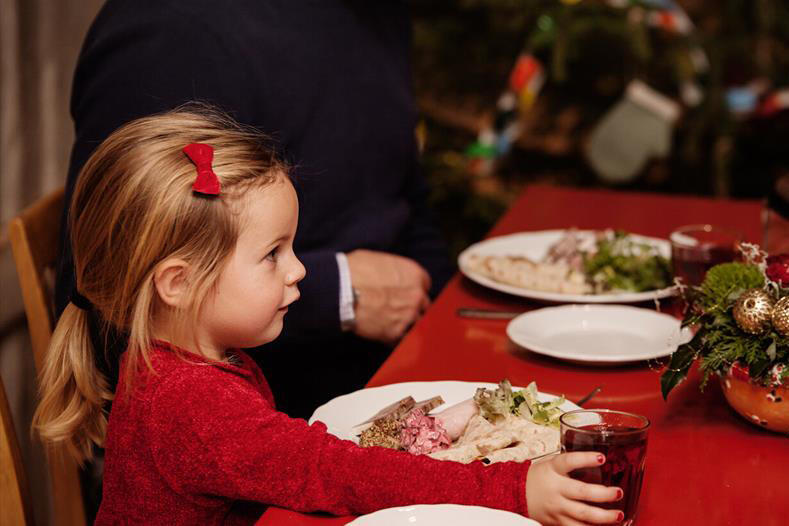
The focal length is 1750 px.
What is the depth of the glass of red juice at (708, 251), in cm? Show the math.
Edges: (670, 255), (739, 255)
Real size ≈ 6.8 cm
Size in the image = 739 − 670 = 69 px
Depth = focal length × real size ÷ size in the image = 1750 × 6.8 ÷ 69 = 172.5 cm
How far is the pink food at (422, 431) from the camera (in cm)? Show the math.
Edges: (399, 440), (451, 440)
Real size ≈ 4.3 cm
Size in the image = 451 − 399 = 52 px
Depth = focal length × real size ÷ size in the image = 1750 × 4.3 ÷ 52 = 144.7 cm
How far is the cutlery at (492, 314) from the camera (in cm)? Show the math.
Edges: (456, 312), (515, 316)
Real size ≈ 6.0 cm
Size in the image = √((515 − 456)² + (316 − 312)²) = 59 px
Depth = focal length × real size ÷ size in the image = 1750 × 6.0 ÷ 59 = 178.0 cm
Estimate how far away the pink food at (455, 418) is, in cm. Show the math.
Edges: (435, 420), (475, 402)
Real size ≈ 3.6 cm
Size in the image = √((475 − 435)² + (420 − 402)²) = 44 px
Depth = focal length × real size ÷ size in the image = 1750 × 3.6 ÷ 44 = 143.2 cm
